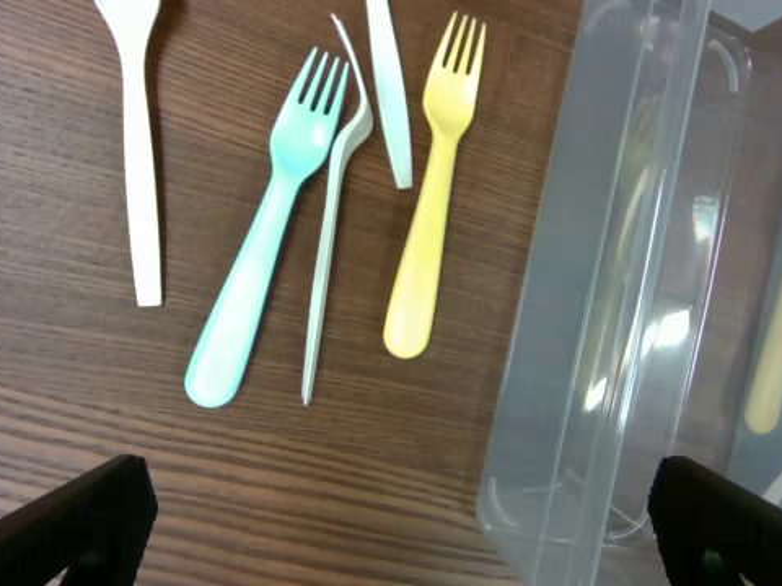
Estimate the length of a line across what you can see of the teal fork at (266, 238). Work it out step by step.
Physical size ≈ 15.4 cm
Edges: (206, 406), (324, 76)
Apparent size = √((324 - 206)² + (406 - 76)²) = 350 px
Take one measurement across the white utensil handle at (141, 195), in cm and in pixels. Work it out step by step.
Physical size ≈ 10.3 cm
Edges: (132, 52), (148, 305)
Apparent size = √((148 - 132)² + (305 - 52)²) = 254 px
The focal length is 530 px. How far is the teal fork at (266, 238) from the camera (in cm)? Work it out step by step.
Distance from the camera = focal length × physical size / apparent size = 530 × 15.4 / 350 = 23.3 cm
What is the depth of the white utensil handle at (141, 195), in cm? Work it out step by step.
Distance from the camera = focal length × physical size / apparent size = 530 × 10.3 / 254 = 21.5 cm
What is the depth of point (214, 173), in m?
0.23
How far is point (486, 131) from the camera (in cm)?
26.0
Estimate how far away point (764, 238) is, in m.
0.31
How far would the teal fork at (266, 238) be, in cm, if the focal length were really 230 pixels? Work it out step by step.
Distance from the camera = focal length × physical size / apparent size = 230 × 15.4 / 350 = 10.1 cm
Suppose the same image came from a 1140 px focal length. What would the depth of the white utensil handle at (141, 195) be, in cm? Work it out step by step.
Distance from the camera = focal length × physical size / apparent size = 1140 × 10.3 / 254 = 46.2 cm
